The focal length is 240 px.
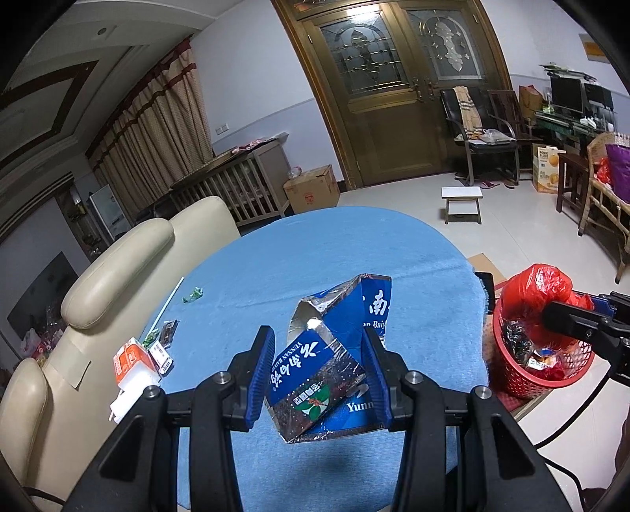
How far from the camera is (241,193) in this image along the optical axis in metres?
2.18

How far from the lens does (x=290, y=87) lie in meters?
1.99

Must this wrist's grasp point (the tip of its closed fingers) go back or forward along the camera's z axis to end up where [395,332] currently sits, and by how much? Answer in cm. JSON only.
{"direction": "forward", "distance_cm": 20.8}

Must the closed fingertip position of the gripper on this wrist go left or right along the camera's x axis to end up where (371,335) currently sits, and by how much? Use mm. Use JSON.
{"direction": "right", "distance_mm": 26}

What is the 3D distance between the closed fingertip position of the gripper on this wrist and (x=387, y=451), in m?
0.20

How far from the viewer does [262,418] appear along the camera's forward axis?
293mm

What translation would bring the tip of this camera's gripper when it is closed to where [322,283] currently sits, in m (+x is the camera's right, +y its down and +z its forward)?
(0.016, -0.009, 0.364)

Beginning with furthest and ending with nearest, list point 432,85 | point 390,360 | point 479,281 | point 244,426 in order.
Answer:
point 432,85 > point 479,281 > point 390,360 > point 244,426

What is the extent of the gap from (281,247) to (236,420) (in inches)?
25.53

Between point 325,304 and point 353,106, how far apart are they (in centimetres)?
261.3

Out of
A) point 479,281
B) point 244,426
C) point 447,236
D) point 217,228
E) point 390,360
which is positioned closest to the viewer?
point 244,426

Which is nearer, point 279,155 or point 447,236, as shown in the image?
point 447,236

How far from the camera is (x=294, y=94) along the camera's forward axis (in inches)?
80.28

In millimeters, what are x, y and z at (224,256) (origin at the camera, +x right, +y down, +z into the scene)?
(-313, -50, 799)

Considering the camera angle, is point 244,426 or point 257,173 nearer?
point 244,426

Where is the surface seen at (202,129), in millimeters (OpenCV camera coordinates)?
(-1370, -1732, 2376)

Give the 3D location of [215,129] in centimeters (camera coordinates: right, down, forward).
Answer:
(-119.8, -171.9, 240.2)

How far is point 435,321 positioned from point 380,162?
247.8cm

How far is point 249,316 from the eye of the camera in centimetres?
48.8

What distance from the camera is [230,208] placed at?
2.30 meters

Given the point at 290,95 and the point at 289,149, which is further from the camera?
the point at 289,149

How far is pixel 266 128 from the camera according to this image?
233.5cm

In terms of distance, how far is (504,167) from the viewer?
1833 millimetres

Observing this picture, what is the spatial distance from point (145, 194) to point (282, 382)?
4.23 metres

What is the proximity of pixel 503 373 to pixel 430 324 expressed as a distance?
0.20 meters

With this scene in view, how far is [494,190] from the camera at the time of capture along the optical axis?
164.3cm

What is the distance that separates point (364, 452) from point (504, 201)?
2110 mm
